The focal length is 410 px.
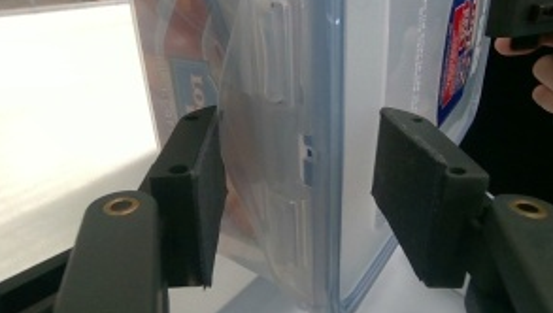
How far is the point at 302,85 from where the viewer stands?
4.09 inches

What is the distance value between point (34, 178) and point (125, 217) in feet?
1.075

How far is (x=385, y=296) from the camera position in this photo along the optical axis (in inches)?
17.02

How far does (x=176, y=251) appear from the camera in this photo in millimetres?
87

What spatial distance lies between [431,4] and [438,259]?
119mm

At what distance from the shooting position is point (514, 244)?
0.219 ft

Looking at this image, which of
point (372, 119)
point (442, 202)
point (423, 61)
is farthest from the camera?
point (423, 61)

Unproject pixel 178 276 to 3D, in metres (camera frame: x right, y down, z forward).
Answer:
(-0.022, 0.026, 0.089)

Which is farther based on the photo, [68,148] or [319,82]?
[68,148]

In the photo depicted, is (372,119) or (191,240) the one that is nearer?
(191,240)

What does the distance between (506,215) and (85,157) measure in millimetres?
376

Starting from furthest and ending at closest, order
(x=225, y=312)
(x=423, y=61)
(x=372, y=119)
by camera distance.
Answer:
(x=225, y=312) → (x=423, y=61) → (x=372, y=119)

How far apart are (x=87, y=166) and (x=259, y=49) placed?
31.6 centimetres

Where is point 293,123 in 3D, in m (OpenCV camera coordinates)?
(0.005, -0.009, 0.111)

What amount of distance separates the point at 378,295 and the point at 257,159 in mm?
352

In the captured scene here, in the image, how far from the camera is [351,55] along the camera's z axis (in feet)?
0.358

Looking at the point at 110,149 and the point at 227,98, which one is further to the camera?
the point at 110,149

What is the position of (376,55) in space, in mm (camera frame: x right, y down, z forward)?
(31, -32, 128)

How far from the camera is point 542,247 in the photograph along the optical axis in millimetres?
66

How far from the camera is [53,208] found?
1.103 feet

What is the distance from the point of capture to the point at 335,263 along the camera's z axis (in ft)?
0.426

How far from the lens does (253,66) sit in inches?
4.51

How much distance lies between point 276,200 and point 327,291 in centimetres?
3.4
